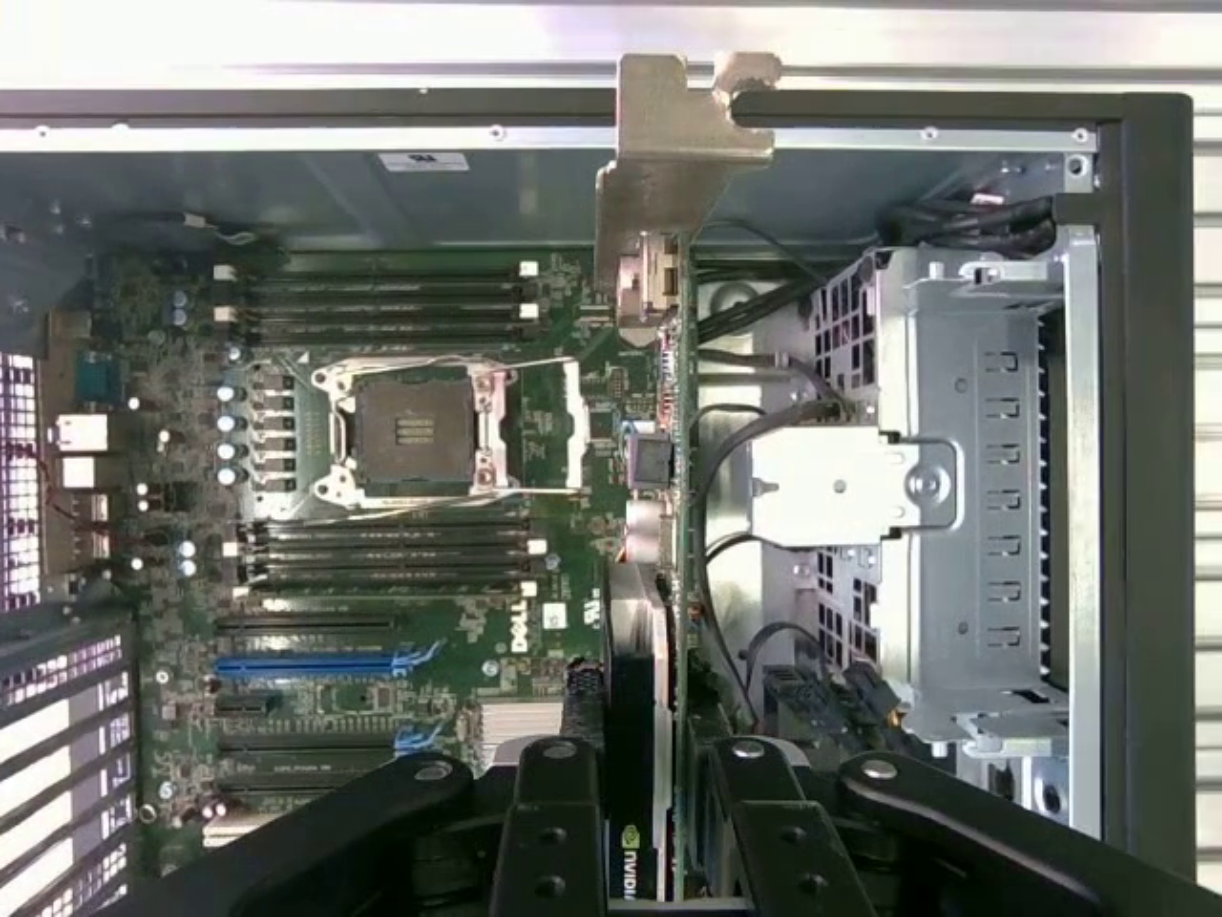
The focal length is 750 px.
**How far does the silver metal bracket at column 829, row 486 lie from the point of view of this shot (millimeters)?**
The silver metal bracket at column 829, row 486 sits about 307 mm away.

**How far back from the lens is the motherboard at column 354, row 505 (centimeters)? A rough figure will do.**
38 cm.

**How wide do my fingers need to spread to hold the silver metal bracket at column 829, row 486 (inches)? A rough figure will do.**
Somewhere near 2 in.

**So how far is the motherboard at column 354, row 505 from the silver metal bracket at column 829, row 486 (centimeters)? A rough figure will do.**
23 cm or so.

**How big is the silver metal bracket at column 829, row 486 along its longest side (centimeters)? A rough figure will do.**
It measures roughly 8 cm.

